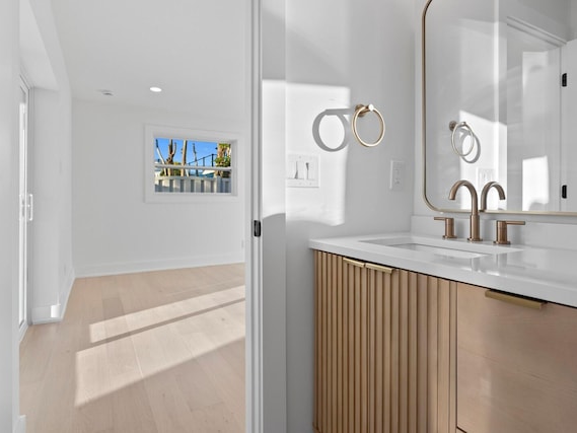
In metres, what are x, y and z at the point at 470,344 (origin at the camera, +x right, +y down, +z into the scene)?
(0.40, 0.28, 0.78)

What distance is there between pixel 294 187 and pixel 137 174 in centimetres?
414

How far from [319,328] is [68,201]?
152 inches

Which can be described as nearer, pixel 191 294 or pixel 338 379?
pixel 338 379

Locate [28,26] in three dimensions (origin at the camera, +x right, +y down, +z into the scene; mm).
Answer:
(-1395, -1020, 1934)

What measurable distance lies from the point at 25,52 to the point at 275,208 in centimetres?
213

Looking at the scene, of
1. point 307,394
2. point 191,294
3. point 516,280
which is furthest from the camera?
point 191,294

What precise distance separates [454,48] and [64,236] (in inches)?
144

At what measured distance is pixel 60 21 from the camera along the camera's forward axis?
257cm

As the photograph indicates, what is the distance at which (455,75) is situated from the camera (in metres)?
1.43

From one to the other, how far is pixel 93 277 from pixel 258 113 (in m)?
4.19

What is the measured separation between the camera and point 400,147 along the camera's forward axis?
156 cm

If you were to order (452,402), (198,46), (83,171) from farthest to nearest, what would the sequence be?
(83,171) → (198,46) → (452,402)

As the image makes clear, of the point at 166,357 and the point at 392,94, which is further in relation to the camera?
the point at 166,357

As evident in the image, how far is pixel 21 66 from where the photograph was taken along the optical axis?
8.03 ft

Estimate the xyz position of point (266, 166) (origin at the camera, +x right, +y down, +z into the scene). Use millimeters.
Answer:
(-78, -175, 1250)

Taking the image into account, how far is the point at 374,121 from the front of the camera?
1478 millimetres

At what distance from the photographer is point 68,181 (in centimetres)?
404

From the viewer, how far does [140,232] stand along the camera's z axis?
4.89 m

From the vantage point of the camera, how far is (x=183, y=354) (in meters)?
2.29

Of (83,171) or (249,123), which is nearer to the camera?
(249,123)

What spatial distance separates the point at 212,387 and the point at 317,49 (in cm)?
172

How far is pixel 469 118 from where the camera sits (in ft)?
4.54
